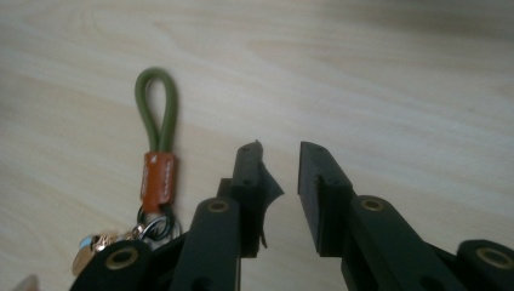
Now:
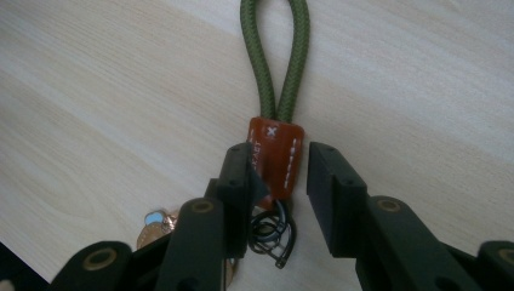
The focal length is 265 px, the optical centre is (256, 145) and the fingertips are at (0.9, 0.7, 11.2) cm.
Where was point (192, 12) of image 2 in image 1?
[112, 98]
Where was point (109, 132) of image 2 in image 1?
[58, 185]
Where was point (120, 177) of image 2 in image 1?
[64, 217]
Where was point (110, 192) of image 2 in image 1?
[56, 230]
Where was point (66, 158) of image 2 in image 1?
[25, 211]
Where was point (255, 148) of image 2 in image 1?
[146, 171]
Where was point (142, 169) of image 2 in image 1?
[80, 207]
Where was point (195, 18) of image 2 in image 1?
[114, 101]
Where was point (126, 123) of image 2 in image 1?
[70, 176]
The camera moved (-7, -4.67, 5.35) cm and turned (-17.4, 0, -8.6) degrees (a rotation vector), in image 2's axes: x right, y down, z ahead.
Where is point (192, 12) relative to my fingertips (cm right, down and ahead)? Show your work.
Same point in image 1: (112, 98)
Lens distortion: small
Without the rotation = (112, 98) rotated by (17.4, 0, 8.6) degrees = (110, -17)
Parallax in x = 110 - 192 = -82 px
Pixels from centre = 110 - 256 = -146 px
Depth = (focal length · move right - pixels from centre · move ahead) / parallax = (265 · (-7) - (-146) · 5.35) / (-82) = (-1855 - (-781.1)) / (-82) = -1073.9 / (-82) = 13.1 cm
Right of the camera = (x - centre x) · depth / focal length = (192 - 256) · 13.1 / 265 = -3.2 cm
Down from the camera = (y - centre y) · depth / focal length = (12 - 145) · 13.1 / 265 = -6.6 cm
Offset = (right, down, depth) - fingertips = (-3.2, -6.6, 13.1) - (0.9, 0.7, 11.2) = (-4.1, -7.3, 1.9) cm
Between the fingers? no
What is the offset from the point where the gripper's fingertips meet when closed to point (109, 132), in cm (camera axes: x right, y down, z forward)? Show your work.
Same point in image 1: (58, 185)
Lens distortion: small
Without the rotation = (58, 185) rotated by (17.4, 0, 8.6) degrees = (57, 73)
Parallax in y = 73 - 132 = -59 px
Pixels from centre = 73 - 145 = -72 px
Depth = (focal length · move down - pixels from centre · move ahead) / parallax = (265 · (-4.67) - (-72) · 5.35) / (-59) = (-1237.55 - (-385.2)) / (-59) = -852.35 / (-59) = 14.4 cm
Right of the camera = (x - centre x) · depth / focal length = (109 - 256) · 14.4 / 265 = -8.0 cm
Down from the camera = (y - centre y) · depth / focal length = (132 - 145) · 14.4 / 265 = -0.7 cm
Offset = (right, down, depth) - fingertips = (-8.0, -0.7, 14.4) - (0.9, 0.7, 11.2) = (-8.9, -1.4, 3.2) cm
Between the fingers? no
